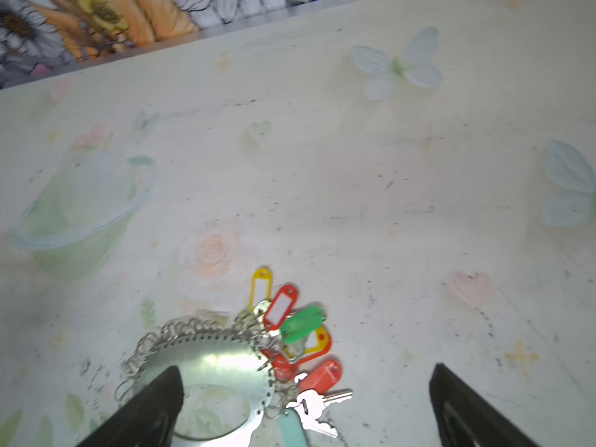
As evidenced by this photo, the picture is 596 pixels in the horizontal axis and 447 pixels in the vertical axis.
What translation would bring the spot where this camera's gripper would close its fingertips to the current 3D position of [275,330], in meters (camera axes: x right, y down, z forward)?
(-0.025, 0.054, 0.175)

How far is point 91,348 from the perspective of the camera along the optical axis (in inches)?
12.71

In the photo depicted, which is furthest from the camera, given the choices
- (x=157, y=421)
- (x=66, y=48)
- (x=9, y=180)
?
(x=66, y=48)

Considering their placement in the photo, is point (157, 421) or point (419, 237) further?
point (419, 237)

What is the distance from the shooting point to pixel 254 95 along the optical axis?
36.1 cm

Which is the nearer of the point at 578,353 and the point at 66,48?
the point at 578,353

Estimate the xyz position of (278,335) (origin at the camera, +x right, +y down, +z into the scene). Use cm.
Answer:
(-2.1, 11.4, 26.7)

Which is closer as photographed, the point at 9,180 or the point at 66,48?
the point at 9,180

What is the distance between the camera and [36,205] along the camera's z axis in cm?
41.8

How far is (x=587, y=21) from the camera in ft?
0.888

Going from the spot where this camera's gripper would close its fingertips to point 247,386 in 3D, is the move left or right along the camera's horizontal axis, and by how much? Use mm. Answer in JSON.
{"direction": "left", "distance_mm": 55}

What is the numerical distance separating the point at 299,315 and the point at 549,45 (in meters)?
0.385

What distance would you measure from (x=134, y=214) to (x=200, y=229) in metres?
0.111

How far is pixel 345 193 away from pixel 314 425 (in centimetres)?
22.6

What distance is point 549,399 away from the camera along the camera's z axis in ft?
0.645

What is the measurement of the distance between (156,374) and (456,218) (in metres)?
0.372

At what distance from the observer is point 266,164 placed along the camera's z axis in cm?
32.7

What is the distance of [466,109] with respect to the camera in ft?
0.915

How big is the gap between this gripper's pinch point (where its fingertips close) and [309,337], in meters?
0.175

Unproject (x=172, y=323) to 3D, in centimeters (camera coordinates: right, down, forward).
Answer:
(-15.1, 11.3, 30.3)

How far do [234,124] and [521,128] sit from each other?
337 millimetres

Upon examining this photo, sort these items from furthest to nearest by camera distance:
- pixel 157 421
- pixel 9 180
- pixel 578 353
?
pixel 9 180 > pixel 578 353 > pixel 157 421

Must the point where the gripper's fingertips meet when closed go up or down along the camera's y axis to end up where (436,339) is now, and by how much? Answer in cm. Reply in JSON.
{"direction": "down", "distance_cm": 4.8}

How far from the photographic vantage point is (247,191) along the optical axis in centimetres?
32.4

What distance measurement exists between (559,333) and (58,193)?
0.654 metres

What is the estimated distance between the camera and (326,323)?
259 millimetres

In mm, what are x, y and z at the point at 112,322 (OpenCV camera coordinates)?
(-238, 120, 325)
